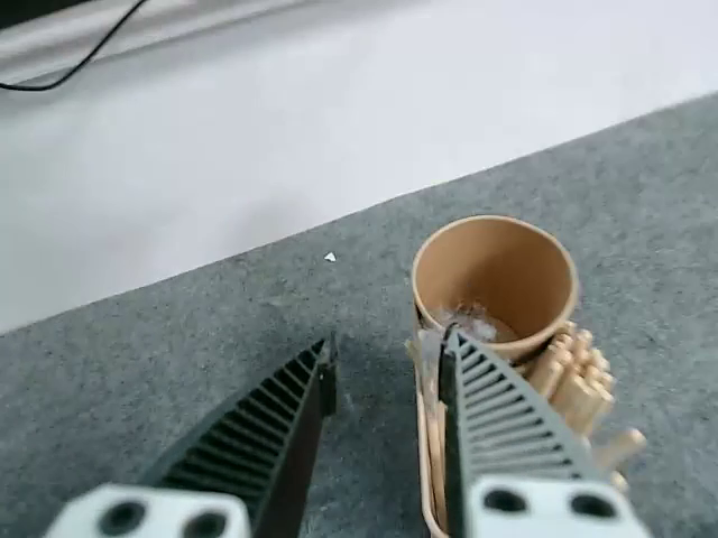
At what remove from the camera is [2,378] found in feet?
1.557

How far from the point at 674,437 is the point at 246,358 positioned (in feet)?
1.122

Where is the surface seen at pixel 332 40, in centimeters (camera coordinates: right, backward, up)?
(-2.1, -39.5, 17.7)

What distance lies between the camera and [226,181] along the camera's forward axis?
0.460 m

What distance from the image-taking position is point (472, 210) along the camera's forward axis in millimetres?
523

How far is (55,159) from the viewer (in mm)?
395

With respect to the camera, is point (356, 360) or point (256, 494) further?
point (356, 360)

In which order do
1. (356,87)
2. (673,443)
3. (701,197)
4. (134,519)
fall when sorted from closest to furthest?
(134,519) → (673,443) → (356,87) → (701,197)

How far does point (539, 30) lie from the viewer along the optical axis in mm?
447

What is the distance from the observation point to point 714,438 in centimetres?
36.0

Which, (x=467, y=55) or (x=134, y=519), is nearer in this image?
(x=134, y=519)

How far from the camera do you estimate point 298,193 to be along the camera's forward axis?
49.8 centimetres

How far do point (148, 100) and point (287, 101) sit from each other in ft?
0.351

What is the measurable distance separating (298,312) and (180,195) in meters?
0.151

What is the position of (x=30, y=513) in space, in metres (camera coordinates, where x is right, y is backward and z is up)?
(-0.257, -0.394, -0.192)

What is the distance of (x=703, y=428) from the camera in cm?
36.5

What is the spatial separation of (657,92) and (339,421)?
1.585 feet

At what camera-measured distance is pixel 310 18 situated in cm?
37.7

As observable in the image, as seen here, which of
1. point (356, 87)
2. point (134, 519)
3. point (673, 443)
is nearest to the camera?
point (134, 519)

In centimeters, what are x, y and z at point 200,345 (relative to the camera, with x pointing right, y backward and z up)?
(-14.7, -46.8, -7.2)

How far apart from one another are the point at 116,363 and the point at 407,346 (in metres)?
0.268

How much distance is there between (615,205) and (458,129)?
0.172m
